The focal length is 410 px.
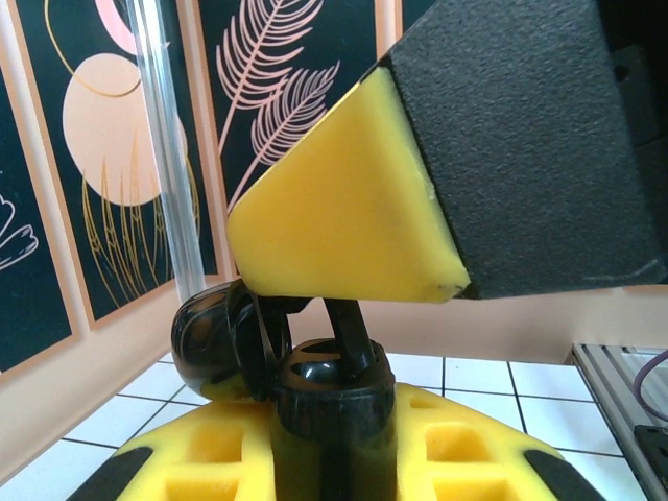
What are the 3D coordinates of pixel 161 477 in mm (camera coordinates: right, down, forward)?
(-24, 31, 57)

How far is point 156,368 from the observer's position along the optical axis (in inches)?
28.21

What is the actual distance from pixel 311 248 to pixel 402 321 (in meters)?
0.732

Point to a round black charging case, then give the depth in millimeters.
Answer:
[334,391], 62 millimeters

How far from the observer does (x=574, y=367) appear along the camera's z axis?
63.4 cm

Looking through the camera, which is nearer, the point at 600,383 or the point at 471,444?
the point at 471,444

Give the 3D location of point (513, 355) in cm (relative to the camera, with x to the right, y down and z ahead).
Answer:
(32.5, 18.4, 73.6)

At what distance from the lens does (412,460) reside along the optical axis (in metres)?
0.061

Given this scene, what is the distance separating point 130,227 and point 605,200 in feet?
2.548

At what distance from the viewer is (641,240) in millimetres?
61

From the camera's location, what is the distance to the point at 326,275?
65mm

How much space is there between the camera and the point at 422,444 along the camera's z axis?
0.215ft

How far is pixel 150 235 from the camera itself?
0.773 m

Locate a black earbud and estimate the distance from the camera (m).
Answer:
(350, 329), 0.074 m

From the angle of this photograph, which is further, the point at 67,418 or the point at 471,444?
the point at 67,418

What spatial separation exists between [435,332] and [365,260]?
0.739 meters

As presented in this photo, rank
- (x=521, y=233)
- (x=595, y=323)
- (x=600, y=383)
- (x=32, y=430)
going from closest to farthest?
(x=521, y=233) → (x=32, y=430) → (x=600, y=383) → (x=595, y=323)

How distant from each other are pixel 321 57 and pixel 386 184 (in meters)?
0.704

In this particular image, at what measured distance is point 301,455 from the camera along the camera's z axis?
0.062 m
